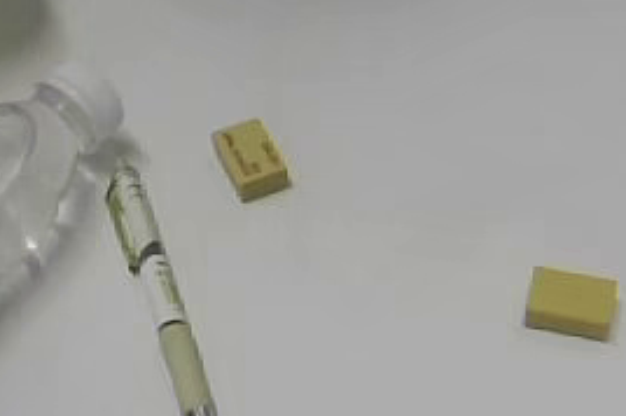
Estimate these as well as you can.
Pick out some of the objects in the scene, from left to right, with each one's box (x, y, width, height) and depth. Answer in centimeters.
small yellow block: [213, 119, 79, 82], 45.7 cm
small yellow block: [526, 266, 93, 75], 41.5 cm

